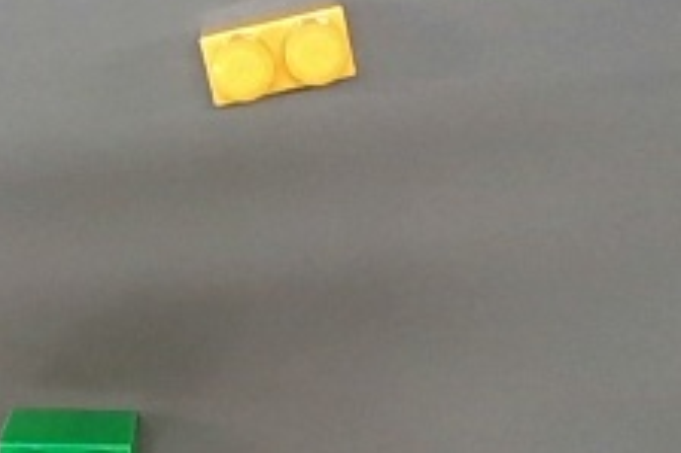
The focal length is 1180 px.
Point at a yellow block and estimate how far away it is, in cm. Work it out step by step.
Pixel: (296, 53)
Endpoints: (209, 72), (348, 40)
Size in pixels = sqrt((348 - 209)**2 + (72 - 40)**2) = 143 px
Actual size ~ 5.9 cm
Depth = focal length * actual size / size in pixels = 1180 * 5.9 / 143 = 48.7 cm
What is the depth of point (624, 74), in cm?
53.5
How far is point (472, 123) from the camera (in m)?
0.541
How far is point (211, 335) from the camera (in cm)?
56.3
